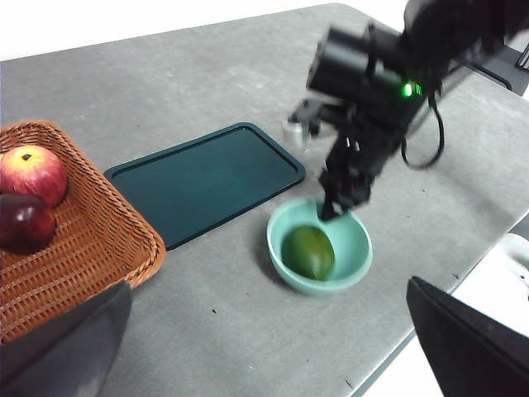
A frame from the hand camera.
> How far in front of the tool tip does the wicker basket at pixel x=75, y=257 sit along the gripper's pointing direction, ignoring sideways offset? Use a full sentence.
In the gripper's forward direction, the gap from the tips to the wicker basket measures 26.9 centimetres.
> State whether the maroon fruit at pixel x=25, y=224 appears left or right of the gripper. Use a full sentence.
In the photo, the maroon fruit at pixel x=25, y=224 is found to the left of the gripper.
> If you want to line up with the wicker basket, is it a left or a right move? Use a full sentence.
The wicker basket is positioned to the gripper's left.
> Which side of the fingers is the dark flat tray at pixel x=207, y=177 on, and how far over? Use a full sentence.
The off-center distance of the dark flat tray from the gripper centerline is 9.4 centimetres left.
> fingers to the avocado how far
Use a full sentence.
The avocado lies roughly 31.6 centimetres from the fingertips.
> How much reach is still needed along the approach axis to get level with the maroon fruit at pixel x=25, y=224? Use a full sentence.
The along-axis distance from the fingertips to the maroon fruit at pixel x=25, y=224 works out to 24.9 centimetres.
> Question for the scene: gripper goes 70 centimetres ahead in its facing direction — is the teal bowl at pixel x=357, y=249 still beyond it? Return a boolean.
False
> How far off is the red-orange fruit at pixel x=32, y=169 from the hand's fingertips? Use a full sentence.
The red-orange fruit at pixel x=32, y=169 sits 40.2 centimetres from the gripper's fingertips.
